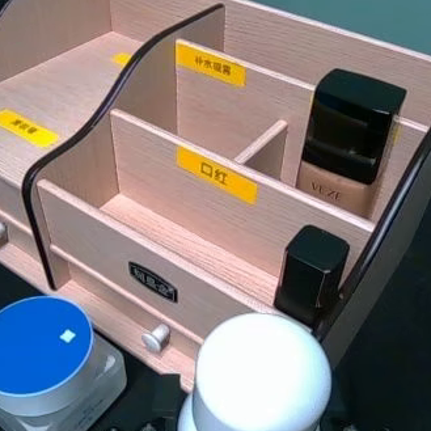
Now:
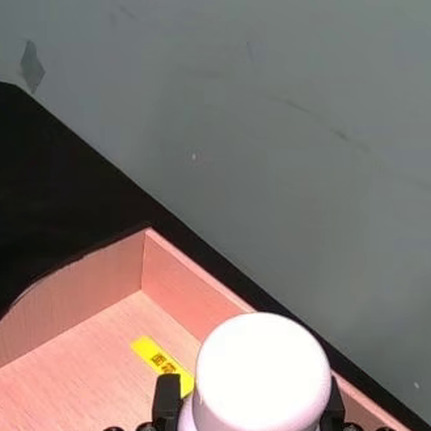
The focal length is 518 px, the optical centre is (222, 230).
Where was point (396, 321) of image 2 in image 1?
hidden
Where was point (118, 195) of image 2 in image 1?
hidden
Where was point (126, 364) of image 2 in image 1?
[109, 69]
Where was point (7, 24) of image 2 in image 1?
out of view
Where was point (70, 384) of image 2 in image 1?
[65, 82]
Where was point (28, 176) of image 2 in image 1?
out of view
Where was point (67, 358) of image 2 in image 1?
[59, 70]
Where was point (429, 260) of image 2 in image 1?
out of view
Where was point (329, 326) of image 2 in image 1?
hidden
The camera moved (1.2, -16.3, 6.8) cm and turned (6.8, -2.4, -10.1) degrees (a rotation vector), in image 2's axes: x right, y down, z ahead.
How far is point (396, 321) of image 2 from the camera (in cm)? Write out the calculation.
Same point in image 1: hidden, so can't triangulate
Depth by eye ~ 41.1 cm
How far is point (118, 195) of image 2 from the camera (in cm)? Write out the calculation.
Same point in image 1: hidden, so can't triangulate
Depth by eye ~ 58.5 cm
